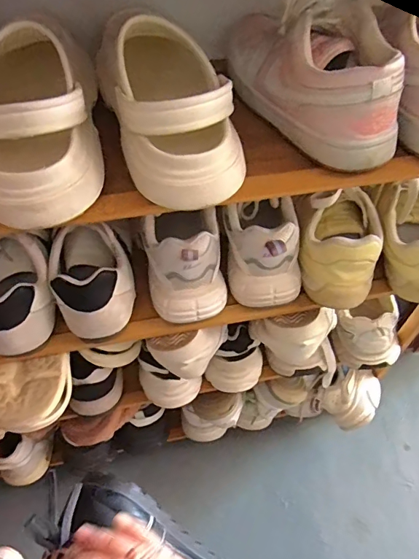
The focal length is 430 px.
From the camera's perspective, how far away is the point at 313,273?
0.49 meters

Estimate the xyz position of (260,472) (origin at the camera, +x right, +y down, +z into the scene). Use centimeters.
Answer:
(9.4, 35.5, 78.4)

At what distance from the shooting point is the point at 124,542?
0.874 feet

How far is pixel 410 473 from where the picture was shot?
79.6 cm

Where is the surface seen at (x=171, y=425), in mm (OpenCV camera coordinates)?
(-70, 269, 793)

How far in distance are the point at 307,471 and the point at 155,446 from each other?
0.924 feet

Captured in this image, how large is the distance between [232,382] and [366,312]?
229mm

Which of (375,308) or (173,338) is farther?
(375,308)

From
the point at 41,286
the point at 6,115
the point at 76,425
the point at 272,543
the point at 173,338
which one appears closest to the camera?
the point at 6,115

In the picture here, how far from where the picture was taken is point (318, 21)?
383 mm

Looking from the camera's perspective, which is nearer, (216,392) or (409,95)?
(409,95)

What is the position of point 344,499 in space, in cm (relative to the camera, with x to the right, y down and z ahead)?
(23.8, 38.8, 75.0)

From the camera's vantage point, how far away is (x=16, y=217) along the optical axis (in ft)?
1.04

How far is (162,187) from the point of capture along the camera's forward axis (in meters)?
0.33

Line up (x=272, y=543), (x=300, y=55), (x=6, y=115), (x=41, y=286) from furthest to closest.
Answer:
(x=272, y=543) > (x=41, y=286) > (x=300, y=55) > (x=6, y=115)

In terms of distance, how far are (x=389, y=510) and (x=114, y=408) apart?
516 millimetres

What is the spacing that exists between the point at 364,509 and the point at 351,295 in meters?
0.48

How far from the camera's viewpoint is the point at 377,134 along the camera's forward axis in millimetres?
347

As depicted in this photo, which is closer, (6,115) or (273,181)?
(6,115)

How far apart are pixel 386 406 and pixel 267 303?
0.54m

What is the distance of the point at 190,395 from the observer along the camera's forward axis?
630 millimetres

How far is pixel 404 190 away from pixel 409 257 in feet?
0.26

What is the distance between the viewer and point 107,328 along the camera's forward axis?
46.1 centimetres
